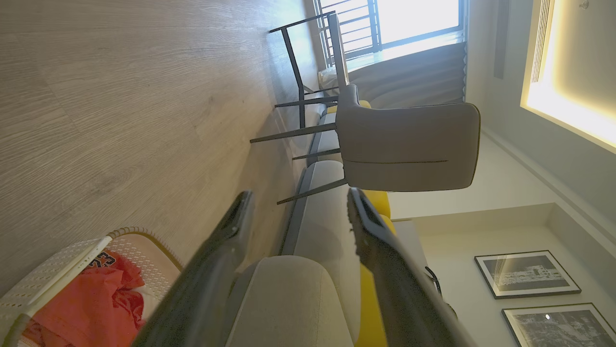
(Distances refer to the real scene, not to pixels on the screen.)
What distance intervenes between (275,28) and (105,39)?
1.498m

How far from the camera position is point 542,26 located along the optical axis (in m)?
2.215

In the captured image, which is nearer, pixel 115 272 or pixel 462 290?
pixel 115 272

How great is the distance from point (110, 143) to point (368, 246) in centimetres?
61.0

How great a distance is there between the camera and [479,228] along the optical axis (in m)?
2.465

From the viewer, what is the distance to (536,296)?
189.6cm

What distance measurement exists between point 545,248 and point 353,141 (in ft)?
8.534

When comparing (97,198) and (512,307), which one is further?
(512,307)

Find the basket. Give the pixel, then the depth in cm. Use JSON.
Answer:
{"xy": [53, 275], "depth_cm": 26.4}

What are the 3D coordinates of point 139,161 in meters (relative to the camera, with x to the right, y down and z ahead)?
(-0.398, -0.007, 0.554)

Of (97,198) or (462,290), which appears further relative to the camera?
(462,290)

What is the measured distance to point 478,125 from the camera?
0.837m

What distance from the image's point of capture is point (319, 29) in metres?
3.373

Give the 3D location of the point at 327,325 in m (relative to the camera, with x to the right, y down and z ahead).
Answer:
(0.054, 0.420, 0.605)

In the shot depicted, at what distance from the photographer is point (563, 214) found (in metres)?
2.148

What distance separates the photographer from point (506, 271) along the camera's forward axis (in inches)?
83.58

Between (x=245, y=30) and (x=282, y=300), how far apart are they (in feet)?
4.217

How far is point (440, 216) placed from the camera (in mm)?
2430

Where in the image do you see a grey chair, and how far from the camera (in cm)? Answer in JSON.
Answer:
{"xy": [408, 144], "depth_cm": 95.4}
